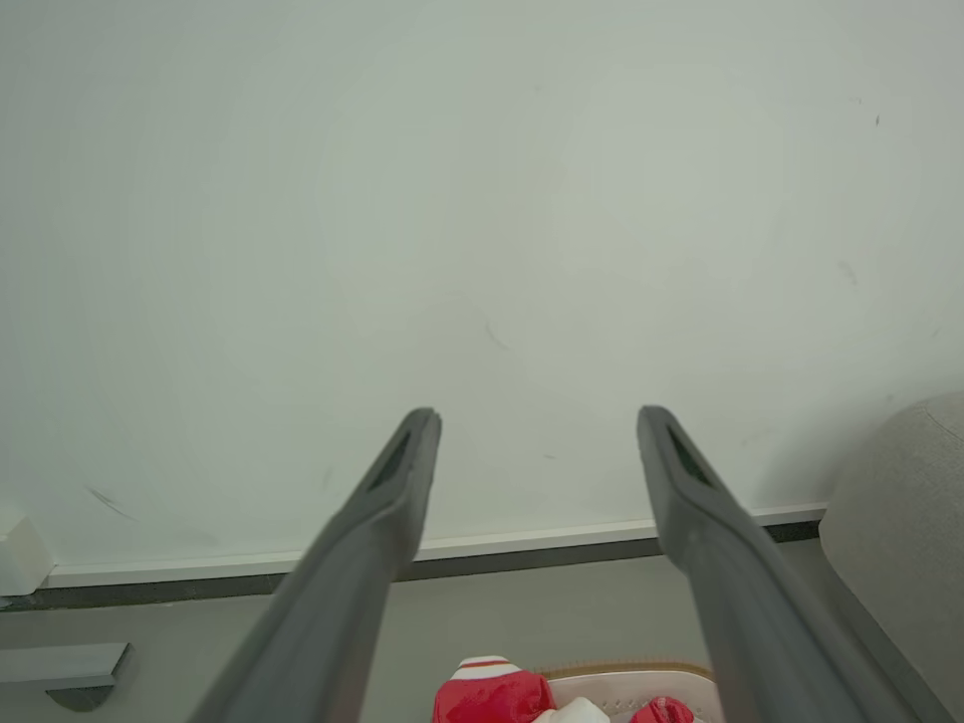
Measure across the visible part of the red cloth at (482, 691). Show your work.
Physical span ≈ 9.5 cm
Edge pixels: (438, 691), (550, 691)
Apparent span = 550 - 438 = 112 px
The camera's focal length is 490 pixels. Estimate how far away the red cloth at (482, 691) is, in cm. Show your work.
Depth = focal length · physical span / apparent span = 490 · 9.5 / 112 = 41.6 cm
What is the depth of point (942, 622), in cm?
44.9
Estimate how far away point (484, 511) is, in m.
0.67
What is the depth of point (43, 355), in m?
0.49
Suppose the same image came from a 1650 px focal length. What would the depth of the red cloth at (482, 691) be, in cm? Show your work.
Depth = focal length · physical span / apparent span = 1650 · 9.5 / 112 = 140.0 cm
